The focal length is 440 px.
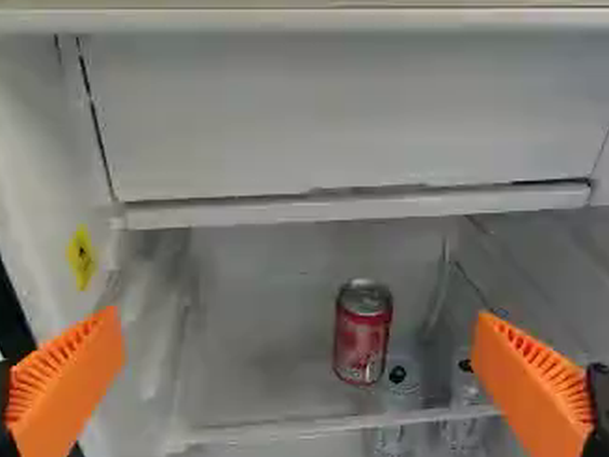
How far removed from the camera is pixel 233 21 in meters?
0.17

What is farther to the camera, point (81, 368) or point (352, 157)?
point (352, 157)

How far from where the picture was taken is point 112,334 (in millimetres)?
172

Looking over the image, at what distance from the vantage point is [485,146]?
0.29 m

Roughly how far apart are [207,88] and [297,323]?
0.50 metres

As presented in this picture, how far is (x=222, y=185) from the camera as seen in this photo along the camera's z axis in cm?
28.4

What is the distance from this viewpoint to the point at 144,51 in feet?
0.76

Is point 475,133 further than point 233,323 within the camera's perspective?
No

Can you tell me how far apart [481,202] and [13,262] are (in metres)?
0.29

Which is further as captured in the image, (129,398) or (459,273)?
(459,273)

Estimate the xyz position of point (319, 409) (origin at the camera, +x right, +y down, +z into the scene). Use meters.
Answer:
(0.021, 0.261, 0.645)

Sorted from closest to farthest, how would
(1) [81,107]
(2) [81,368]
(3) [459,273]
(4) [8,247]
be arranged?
(2) [81,368] < (4) [8,247] < (1) [81,107] < (3) [459,273]

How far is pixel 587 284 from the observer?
0.39m

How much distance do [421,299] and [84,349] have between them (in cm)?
60.4

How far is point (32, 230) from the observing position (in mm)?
207

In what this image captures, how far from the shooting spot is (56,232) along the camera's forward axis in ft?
0.75

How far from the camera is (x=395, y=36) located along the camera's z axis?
24.2 centimetres

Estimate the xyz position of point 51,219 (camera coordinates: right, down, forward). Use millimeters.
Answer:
(-128, -4, 223)

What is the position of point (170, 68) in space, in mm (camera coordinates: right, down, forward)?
(-72, -86, 237)

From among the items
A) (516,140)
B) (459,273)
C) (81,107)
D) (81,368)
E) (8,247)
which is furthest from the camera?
(459,273)

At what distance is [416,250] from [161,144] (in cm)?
47.6

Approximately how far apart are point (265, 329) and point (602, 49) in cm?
55.7

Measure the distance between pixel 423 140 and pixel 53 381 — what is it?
0.769ft
